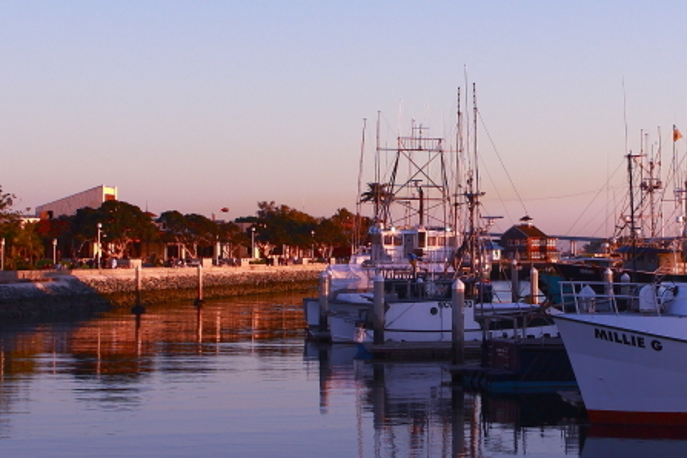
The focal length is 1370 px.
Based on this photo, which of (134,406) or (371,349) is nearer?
(134,406)

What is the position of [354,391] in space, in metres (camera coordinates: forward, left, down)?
(45.06, -0.38, 5.29)

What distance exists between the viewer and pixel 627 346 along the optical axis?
3371 cm

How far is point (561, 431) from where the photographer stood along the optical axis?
3556 cm

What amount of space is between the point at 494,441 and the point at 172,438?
25.7ft

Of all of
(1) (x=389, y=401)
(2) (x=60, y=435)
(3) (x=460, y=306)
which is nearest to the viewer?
(2) (x=60, y=435)

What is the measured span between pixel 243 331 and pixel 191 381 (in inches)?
1195

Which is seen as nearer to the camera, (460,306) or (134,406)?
(134,406)

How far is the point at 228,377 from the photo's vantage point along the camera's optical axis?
49512 mm

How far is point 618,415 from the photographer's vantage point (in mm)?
34522

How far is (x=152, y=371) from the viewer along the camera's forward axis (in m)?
52.0

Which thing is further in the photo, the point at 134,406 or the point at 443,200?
the point at 443,200

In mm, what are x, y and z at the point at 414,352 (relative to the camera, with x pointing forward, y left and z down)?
(56466, -2937, 5085)

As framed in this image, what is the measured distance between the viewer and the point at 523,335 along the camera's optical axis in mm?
50729

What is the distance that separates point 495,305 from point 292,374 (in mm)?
11616

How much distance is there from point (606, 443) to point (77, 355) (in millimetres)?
32498

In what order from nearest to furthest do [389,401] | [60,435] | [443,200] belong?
1. [60,435]
2. [389,401]
3. [443,200]

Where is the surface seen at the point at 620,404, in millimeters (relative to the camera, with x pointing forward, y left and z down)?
(34412, -7011, 4461)

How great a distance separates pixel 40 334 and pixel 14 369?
2287cm

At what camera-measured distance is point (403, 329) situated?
57428 millimetres

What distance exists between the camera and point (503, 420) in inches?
1493

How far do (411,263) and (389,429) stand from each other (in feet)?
97.2

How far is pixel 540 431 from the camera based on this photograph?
35.7 metres
